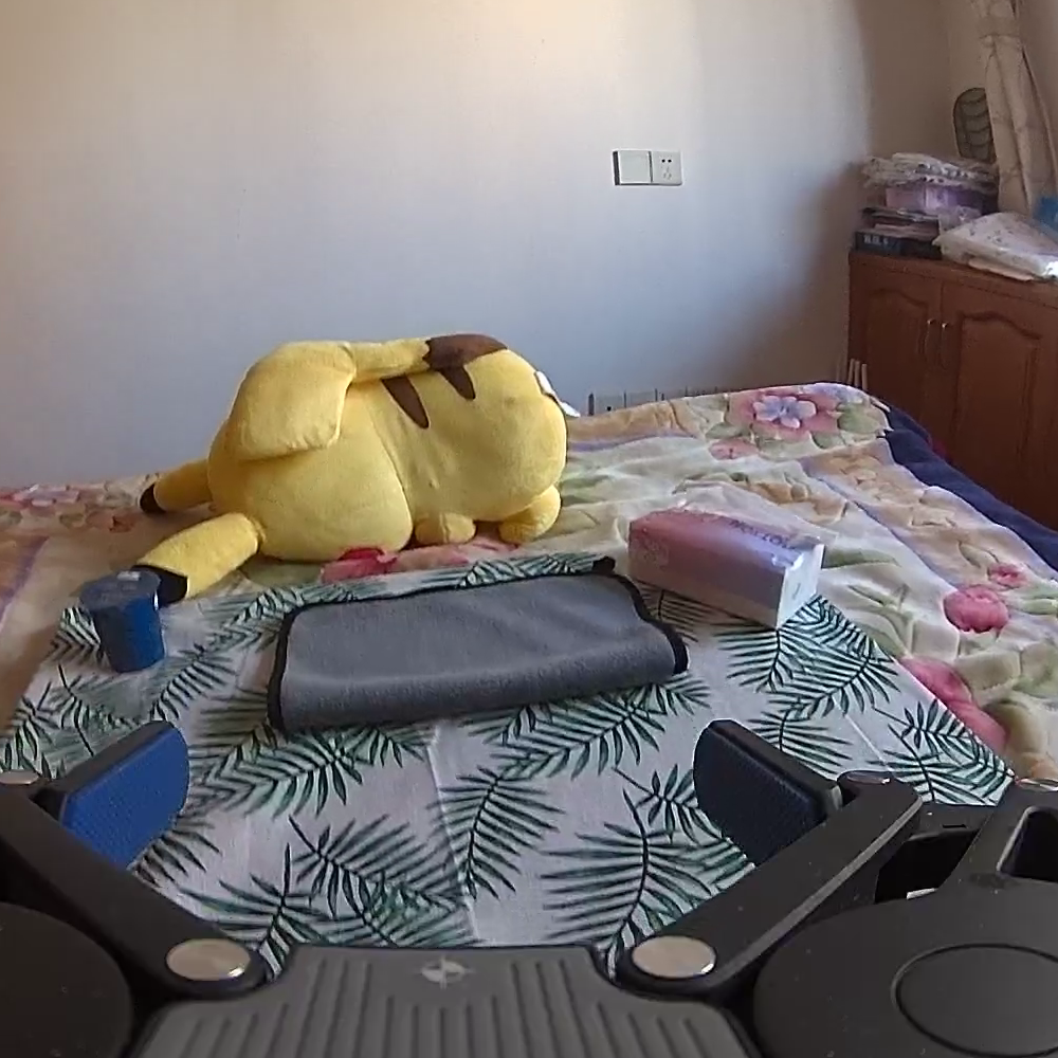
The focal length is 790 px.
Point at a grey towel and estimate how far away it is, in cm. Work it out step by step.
Pixel: (524, 641)
Opposite edges: (274, 674), (659, 624)
Size in the image = √((659 - 274)² + (674 - 624)²) = 388 px
True size ≈ 28.3 cm
Distance from the camera = focal length × true size / size in the image = 790 × 28.3 / 388 = 57.6 cm
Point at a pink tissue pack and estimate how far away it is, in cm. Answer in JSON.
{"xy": [747, 569], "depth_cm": 59.8}
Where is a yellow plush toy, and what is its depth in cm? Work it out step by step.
Pixel: (342, 445)
Opposite edges: (327, 343), (362, 548)
Size in the image = √((362 - 327)² + (548 - 343)²) = 208 px
True size ≈ 21.6 cm
Distance from the camera = focal length × true size / size in the image = 790 × 21.6 / 208 = 82.0 cm
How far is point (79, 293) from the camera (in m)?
1.616
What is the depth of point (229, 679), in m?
0.583
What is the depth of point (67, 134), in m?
1.462
